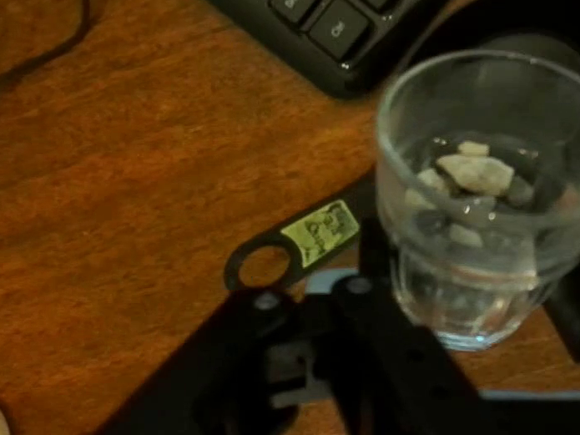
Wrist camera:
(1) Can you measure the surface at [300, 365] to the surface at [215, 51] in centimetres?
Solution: about 18 centimeters
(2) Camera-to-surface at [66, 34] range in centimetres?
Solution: about 27 centimeters
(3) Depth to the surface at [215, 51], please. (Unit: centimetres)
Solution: about 26 centimeters
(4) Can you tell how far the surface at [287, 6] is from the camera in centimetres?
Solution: about 23 centimeters
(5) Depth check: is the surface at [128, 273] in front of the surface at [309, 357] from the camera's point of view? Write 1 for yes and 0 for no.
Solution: 0
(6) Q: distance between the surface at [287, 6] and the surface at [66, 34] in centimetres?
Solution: about 11 centimeters
